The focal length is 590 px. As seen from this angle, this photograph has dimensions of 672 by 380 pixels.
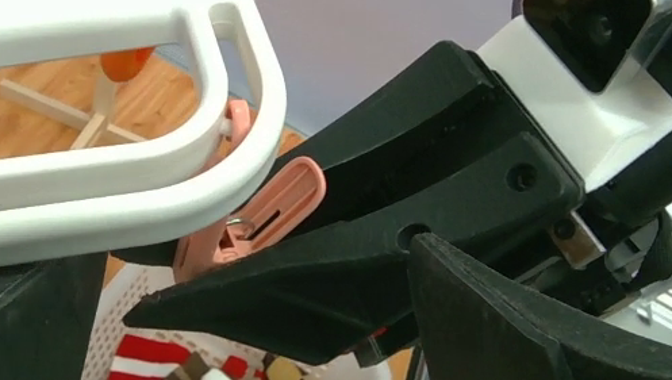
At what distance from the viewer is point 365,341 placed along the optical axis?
20.3 centimetres

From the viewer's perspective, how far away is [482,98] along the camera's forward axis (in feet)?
0.605

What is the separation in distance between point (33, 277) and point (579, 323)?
0.091 m

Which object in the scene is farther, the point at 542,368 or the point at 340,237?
the point at 340,237

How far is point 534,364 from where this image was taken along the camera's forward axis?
0.086 m

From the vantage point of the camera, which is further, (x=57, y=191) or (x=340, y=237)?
(x=340, y=237)

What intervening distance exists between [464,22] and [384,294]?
65.5 centimetres

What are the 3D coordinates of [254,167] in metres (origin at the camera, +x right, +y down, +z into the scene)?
(-0.016, -0.005, 0.112)

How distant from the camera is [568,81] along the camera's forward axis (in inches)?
7.29

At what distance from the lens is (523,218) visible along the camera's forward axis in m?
0.164

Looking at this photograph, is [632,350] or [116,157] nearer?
[632,350]

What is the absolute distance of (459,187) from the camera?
169 millimetres

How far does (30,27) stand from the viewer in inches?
4.32

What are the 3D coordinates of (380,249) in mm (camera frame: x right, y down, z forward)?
(11, 16, 163)

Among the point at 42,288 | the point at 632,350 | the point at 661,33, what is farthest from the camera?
the point at 661,33

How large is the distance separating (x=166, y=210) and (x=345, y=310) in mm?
90

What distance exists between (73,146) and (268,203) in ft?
1.859

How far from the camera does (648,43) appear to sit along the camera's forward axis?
0.540 ft

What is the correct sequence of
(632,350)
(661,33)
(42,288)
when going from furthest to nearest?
(661,33) > (42,288) > (632,350)

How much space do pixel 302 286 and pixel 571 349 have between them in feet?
0.313

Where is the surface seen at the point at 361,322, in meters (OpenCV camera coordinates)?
(0.007, 0.042, 0.189)

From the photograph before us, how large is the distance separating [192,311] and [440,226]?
0.072 m

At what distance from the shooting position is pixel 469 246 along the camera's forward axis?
0.165 metres
